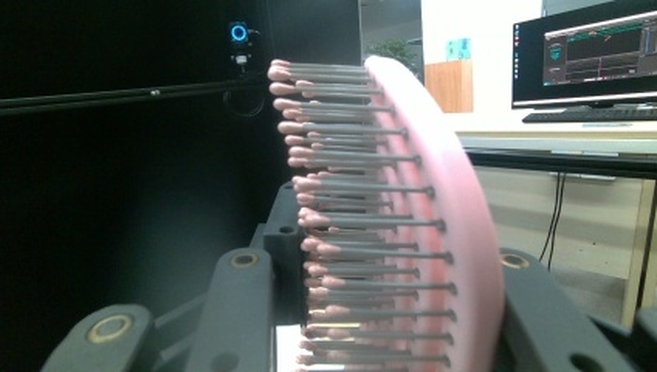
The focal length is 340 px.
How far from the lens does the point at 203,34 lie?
1.284m

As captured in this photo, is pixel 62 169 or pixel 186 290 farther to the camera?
pixel 186 290

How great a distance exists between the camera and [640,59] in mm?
1169

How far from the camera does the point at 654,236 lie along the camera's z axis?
3.330 feet

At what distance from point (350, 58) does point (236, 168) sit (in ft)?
2.212

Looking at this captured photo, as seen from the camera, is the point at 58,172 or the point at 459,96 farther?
the point at 459,96

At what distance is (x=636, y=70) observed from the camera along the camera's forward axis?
3.879 ft

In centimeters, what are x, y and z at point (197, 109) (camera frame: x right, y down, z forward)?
(-51.3, -29.8, 132.3)

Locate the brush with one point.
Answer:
(434,217)

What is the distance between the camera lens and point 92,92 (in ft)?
3.424

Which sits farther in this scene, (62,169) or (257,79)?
(257,79)

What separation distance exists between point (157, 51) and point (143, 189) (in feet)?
1.605

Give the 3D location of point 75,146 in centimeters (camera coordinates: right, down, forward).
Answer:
(-78.2, -11.9, 103.4)

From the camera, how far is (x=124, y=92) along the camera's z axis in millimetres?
1104

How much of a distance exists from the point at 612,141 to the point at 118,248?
1584mm

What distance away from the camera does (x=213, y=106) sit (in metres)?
1.371

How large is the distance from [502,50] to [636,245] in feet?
10.618

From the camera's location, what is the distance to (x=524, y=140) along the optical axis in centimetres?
109.8
